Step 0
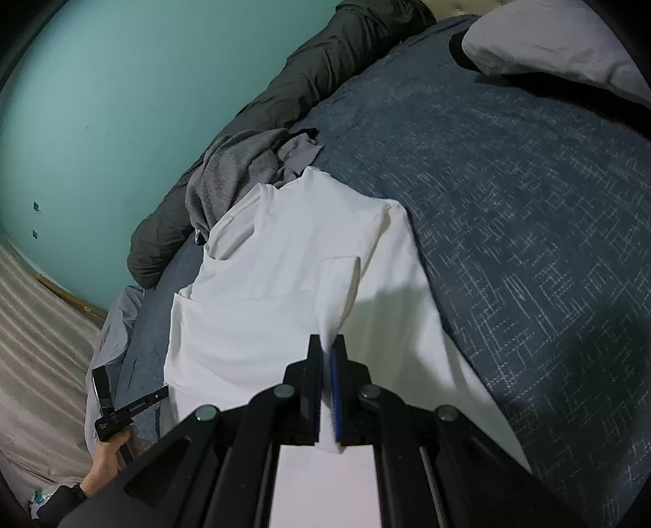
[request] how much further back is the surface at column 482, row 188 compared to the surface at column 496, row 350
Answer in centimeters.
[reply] 5.8 cm
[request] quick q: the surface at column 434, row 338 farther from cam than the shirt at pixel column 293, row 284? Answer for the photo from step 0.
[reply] nope
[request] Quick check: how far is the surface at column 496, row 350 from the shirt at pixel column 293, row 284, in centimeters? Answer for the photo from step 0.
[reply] 19.6 cm
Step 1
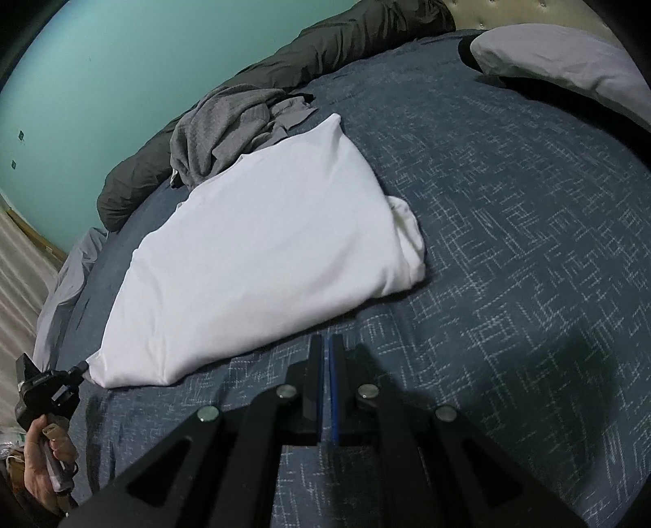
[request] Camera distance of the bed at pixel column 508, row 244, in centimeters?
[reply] 11.4 cm
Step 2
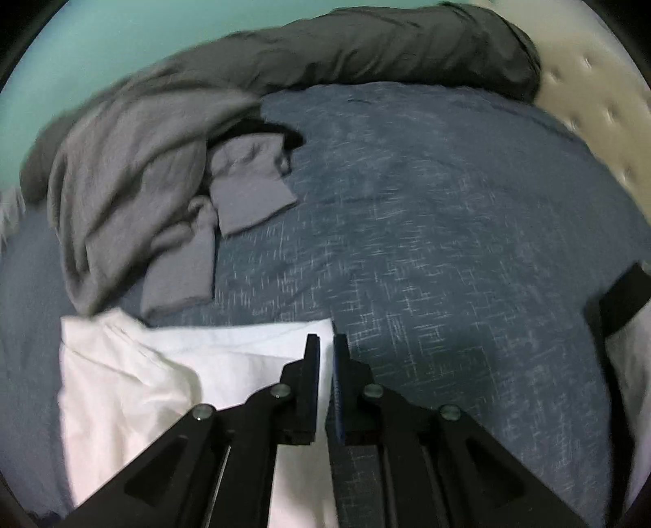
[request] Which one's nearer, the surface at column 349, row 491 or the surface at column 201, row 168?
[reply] the surface at column 349, row 491
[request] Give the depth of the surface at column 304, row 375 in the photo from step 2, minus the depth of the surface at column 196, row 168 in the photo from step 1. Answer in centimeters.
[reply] -32.9 cm
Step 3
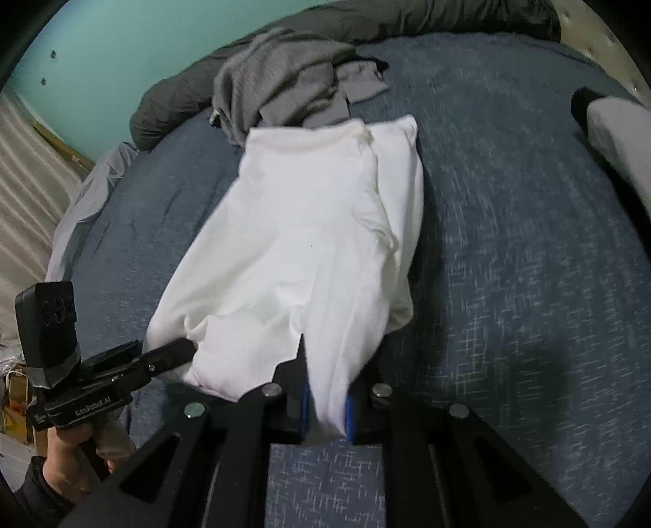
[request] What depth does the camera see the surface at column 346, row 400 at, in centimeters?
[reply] 7.8 cm
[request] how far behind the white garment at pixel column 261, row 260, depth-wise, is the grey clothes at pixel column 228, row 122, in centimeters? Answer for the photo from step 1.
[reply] 21.5 cm
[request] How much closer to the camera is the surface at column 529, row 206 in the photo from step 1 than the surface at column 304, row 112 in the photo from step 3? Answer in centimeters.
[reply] 24.0 cm
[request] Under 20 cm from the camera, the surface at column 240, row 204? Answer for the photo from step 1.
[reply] nope
